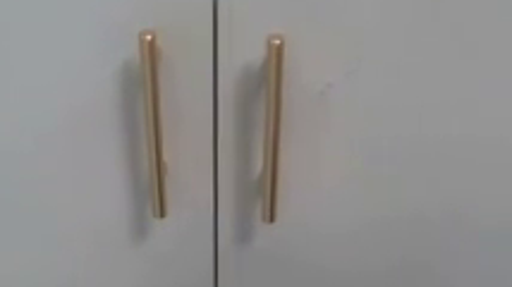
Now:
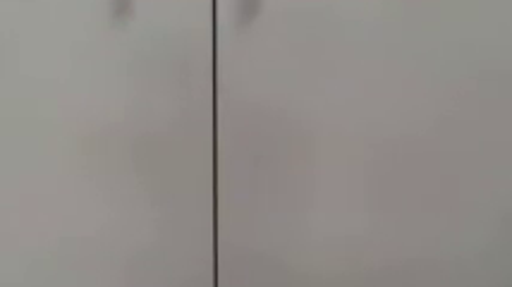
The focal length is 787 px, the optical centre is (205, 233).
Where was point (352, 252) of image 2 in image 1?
out of view
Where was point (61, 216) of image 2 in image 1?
out of view
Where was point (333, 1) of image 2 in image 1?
[312, 229]
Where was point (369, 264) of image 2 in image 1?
out of view
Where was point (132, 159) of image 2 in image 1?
out of view
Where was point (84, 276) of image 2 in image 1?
out of view
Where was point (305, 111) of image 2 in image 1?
out of view
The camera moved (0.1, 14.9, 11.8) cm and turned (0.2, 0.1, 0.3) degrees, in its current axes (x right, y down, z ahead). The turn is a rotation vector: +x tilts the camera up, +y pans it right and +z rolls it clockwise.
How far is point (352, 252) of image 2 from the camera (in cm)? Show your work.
Match in image 1: out of view, so can't triangulate
Depth: about 64.7 cm
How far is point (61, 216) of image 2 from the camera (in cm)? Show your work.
Match in image 1: out of view, so can't triangulate
Depth: about 63.1 cm
